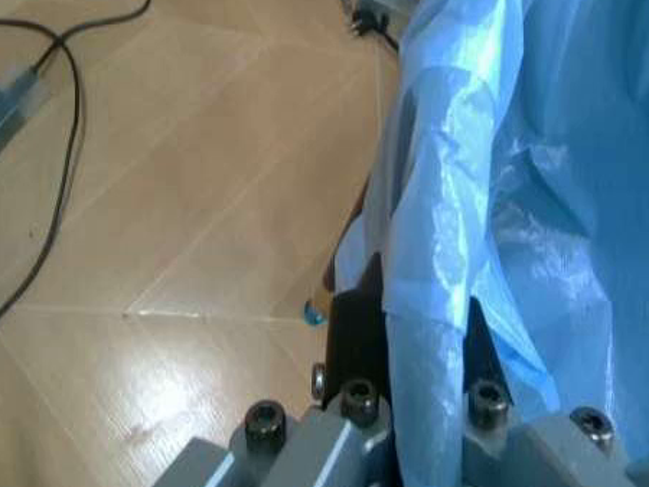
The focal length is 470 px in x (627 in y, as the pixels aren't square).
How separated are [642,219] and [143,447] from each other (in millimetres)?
656

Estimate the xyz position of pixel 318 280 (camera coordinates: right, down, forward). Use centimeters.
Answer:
(-0.8, 4.7, 78.6)

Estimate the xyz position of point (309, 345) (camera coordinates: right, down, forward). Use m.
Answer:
(-0.022, 0.124, 0.756)

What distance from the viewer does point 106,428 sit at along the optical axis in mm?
669

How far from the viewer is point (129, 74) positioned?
0.82 metres

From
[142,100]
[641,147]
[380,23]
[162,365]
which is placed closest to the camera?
[641,147]

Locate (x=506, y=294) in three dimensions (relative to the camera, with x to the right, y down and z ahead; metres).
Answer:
(0.082, 0.017, 0.203)

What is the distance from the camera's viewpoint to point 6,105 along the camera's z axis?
0.74 meters

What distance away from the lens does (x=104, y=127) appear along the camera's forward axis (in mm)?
788

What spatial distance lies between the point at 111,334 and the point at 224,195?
235mm

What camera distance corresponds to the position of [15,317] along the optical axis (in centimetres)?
69.0

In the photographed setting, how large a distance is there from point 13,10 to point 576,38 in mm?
897

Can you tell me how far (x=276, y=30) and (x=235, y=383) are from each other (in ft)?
1.62

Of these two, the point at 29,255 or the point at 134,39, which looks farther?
the point at 134,39

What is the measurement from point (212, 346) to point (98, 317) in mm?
165

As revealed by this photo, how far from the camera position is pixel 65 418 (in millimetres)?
666

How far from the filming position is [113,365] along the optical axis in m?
0.69

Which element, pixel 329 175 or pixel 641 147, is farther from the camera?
pixel 329 175

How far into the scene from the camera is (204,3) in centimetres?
88.3

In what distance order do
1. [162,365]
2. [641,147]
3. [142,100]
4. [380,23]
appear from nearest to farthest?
[641,147] → [162,365] → [142,100] → [380,23]

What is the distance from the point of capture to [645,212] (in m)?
0.20

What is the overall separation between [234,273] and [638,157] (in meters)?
0.64
